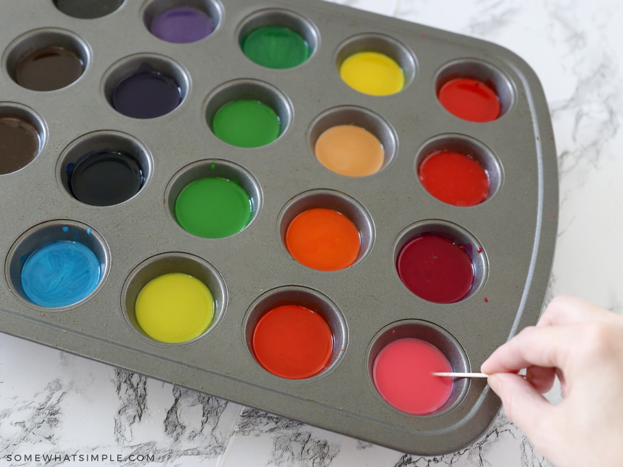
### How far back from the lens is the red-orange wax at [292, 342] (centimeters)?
38.4 cm

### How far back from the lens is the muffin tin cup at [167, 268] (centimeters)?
38.8 cm

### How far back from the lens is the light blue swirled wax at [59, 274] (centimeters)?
38.9 cm

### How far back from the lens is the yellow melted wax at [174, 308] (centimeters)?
38.7 cm

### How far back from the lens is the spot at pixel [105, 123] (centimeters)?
40.8 cm

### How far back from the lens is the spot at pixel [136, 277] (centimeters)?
37.6 cm

